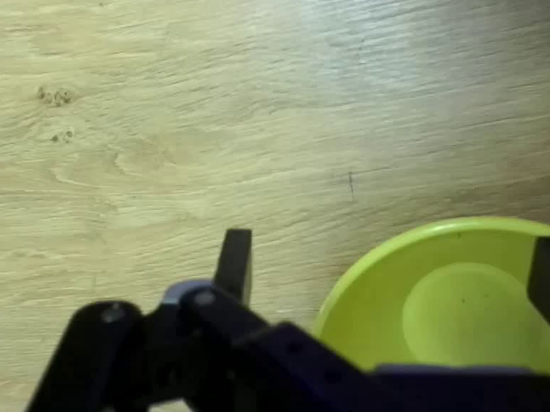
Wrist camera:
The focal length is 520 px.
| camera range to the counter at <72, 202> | 37.4 centimetres |
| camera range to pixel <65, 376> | 9.2 centimetres |
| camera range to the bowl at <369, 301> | 28.6 centimetres |
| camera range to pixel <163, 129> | 34.1 centimetres |
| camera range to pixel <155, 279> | 36.6 centimetres |
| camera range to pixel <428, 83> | 28.8 centimetres |
